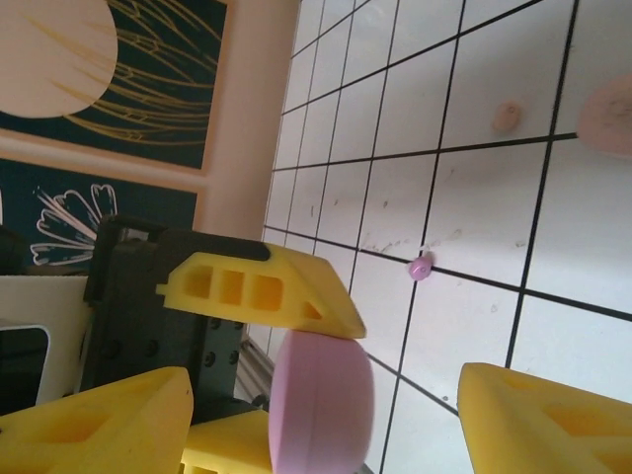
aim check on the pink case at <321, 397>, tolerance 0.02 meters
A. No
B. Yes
B

